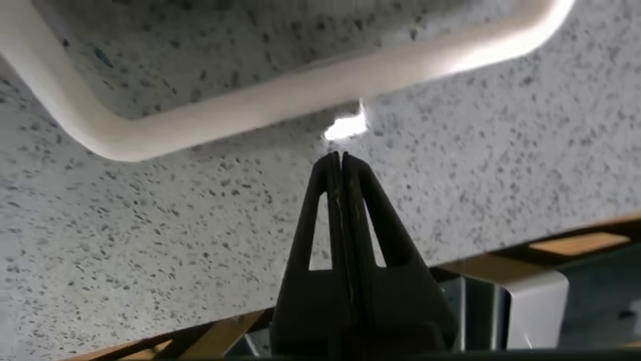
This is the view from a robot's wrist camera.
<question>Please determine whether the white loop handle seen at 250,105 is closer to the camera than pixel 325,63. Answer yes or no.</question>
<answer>yes</answer>
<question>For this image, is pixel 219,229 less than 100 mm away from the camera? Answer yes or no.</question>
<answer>no</answer>
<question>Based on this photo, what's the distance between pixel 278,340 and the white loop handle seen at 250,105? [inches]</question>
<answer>approximately 2.6 in</answer>
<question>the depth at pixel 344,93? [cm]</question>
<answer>approximately 10.2 cm</answer>
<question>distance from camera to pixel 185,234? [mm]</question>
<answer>approximately 159 mm</answer>
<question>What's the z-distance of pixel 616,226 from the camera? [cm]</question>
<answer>approximately 30.2 cm</answer>
